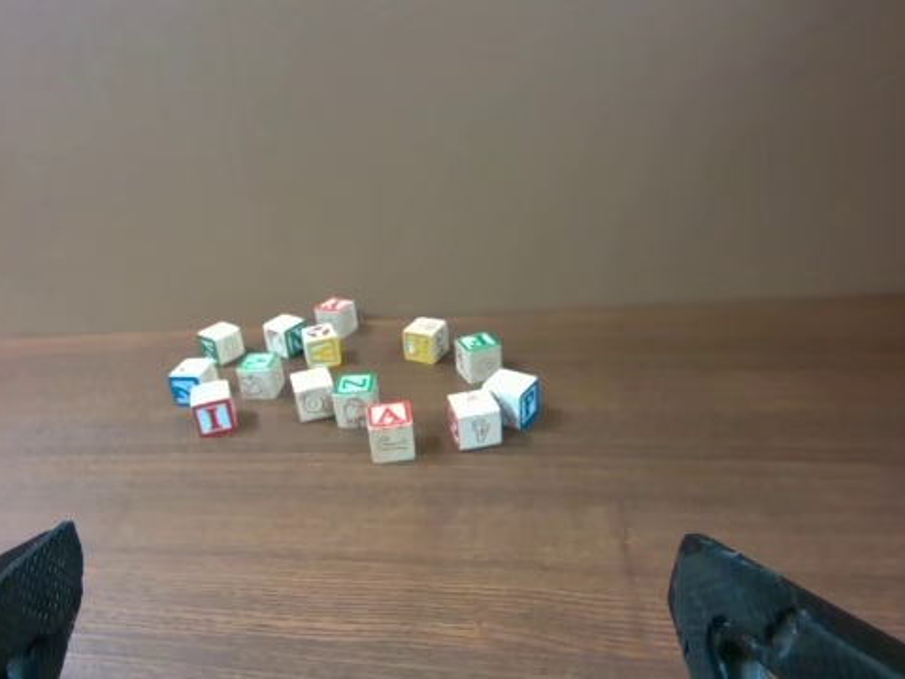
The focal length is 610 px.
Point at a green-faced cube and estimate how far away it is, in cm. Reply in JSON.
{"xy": [355, 389], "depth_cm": 45.9}
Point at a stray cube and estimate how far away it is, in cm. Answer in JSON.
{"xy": [310, 380], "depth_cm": 48.0}
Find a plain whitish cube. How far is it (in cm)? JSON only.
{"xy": [477, 427], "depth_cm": 41.6}
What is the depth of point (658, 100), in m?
0.519
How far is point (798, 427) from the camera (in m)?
0.404
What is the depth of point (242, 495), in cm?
41.0
